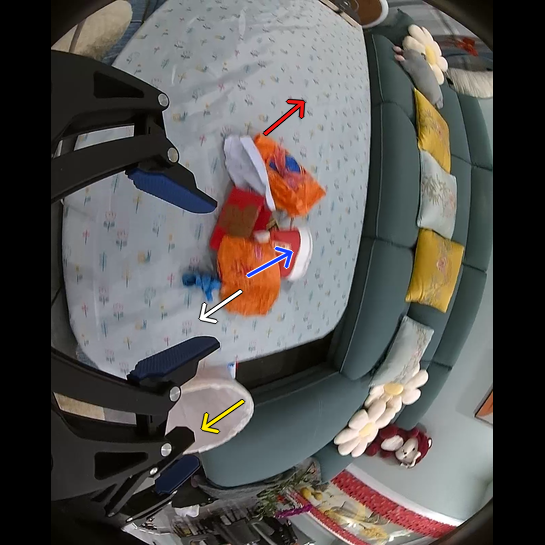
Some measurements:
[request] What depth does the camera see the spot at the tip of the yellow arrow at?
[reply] approx. 0.397 metres
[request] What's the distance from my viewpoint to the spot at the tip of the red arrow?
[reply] approx. 0.295 metres
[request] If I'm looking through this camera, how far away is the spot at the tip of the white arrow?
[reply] approx. 0.302 metres
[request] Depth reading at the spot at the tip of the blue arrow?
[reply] approx. 0.292 metres
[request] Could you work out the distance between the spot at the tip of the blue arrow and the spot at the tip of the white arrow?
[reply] approx. 0.167 metres
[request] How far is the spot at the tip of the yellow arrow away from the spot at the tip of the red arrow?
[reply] approx. 0.751 metres
